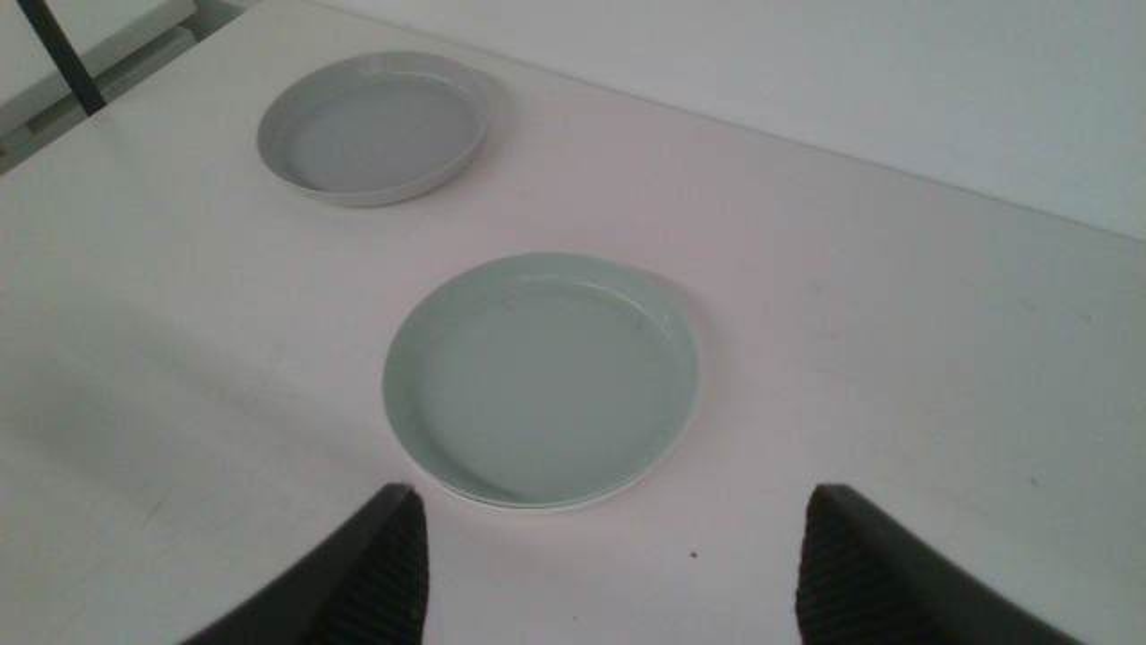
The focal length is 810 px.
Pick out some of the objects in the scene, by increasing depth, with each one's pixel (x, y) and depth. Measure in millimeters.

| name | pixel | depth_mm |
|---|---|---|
| light green plate | [525, 380] | 502 |
| gray plate | [369, 128] | 675 |

